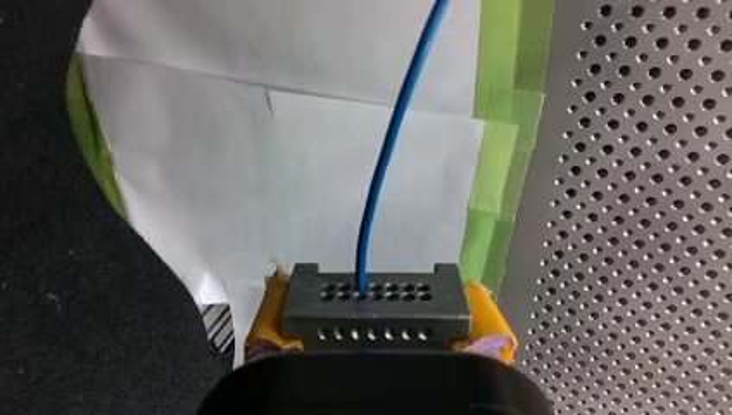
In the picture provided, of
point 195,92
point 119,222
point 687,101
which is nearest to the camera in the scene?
point 687,101

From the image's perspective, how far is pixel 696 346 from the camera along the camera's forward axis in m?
0.466

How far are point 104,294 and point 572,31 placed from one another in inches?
18.63

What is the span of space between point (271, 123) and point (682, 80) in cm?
33.1

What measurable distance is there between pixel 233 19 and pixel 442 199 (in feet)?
0.778

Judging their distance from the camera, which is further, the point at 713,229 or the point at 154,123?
the point at 154,123

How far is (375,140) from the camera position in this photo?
1.498 feet

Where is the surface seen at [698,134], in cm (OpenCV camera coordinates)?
(24.4, -6.5, 38.6)

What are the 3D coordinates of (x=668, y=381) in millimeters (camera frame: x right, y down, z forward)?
(285, 150, 494)

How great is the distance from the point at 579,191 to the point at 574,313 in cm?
12.7

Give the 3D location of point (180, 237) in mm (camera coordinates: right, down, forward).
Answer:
(-214, 18, 595)

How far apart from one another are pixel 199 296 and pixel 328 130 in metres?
0.295

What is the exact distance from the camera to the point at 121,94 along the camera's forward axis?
1.678 feet

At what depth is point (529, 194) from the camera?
439 millimetres

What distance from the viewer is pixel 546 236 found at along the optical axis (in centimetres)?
45.3

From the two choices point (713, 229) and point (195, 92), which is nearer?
point (713, 229)

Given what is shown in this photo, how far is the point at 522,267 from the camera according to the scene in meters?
0.474

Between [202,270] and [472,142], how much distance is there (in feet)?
1.188

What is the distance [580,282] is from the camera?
46.6 centimetres

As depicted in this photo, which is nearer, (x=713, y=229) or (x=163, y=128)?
(x=713, y=229)

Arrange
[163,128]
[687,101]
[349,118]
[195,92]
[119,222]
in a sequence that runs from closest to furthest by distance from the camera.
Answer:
[687,101]
[349,118]
[195,92]
[163,128]
[119,222]

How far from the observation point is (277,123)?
1.570 ft

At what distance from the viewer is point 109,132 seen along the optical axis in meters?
0.538
